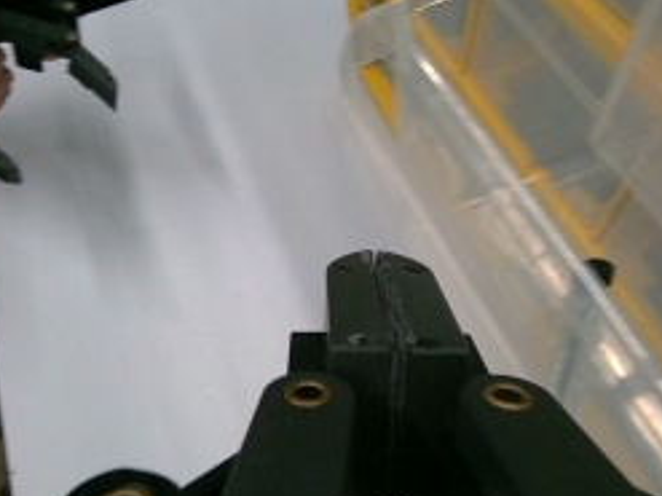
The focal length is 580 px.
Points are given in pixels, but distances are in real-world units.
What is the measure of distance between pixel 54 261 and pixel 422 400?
0.41 m

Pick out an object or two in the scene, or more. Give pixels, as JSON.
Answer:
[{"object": "clear bin wall", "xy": [607, 175]}]

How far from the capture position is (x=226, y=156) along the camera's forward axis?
0.47m

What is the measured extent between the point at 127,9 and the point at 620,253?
506mm

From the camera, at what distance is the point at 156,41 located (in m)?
0.54

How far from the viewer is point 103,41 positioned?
545 millimetres

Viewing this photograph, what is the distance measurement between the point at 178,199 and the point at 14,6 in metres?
0.17

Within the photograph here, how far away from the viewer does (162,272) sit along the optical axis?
1.381 feet

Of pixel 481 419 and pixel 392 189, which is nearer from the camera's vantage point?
pixel 481 419

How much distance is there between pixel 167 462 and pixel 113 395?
0.196 ft

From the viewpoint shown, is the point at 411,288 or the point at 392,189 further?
the point at 392,189

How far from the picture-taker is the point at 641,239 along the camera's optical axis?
0.802 ft

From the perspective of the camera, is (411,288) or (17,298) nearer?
(411,288)

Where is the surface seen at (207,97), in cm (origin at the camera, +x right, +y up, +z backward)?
(-10.6, 12.9, -50.1)

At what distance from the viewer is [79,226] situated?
0.45 metres

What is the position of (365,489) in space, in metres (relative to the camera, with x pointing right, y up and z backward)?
(0.005, -0.035, -0.084)

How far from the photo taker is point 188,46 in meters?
0.53

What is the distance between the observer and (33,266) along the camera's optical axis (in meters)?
0.43
